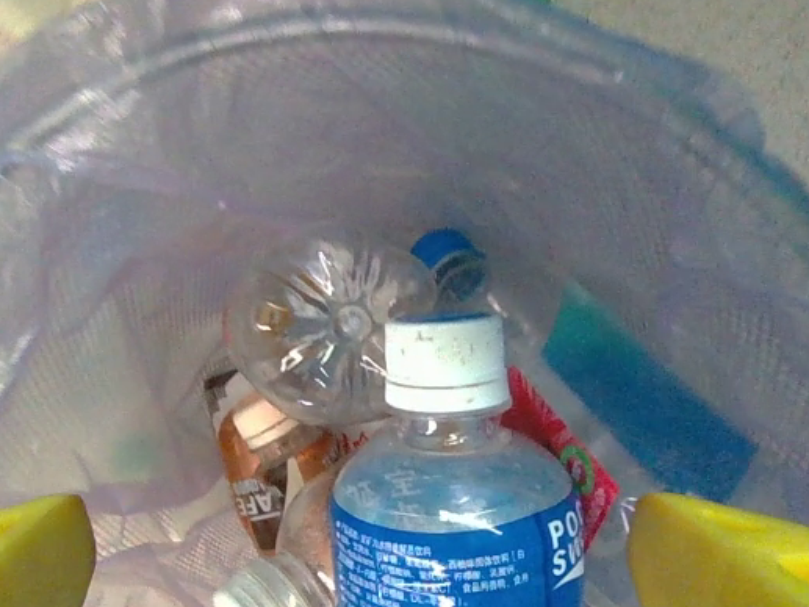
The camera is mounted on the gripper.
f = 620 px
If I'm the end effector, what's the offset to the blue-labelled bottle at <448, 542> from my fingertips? 19 mm right, 32 mm down, 25 mm forward.
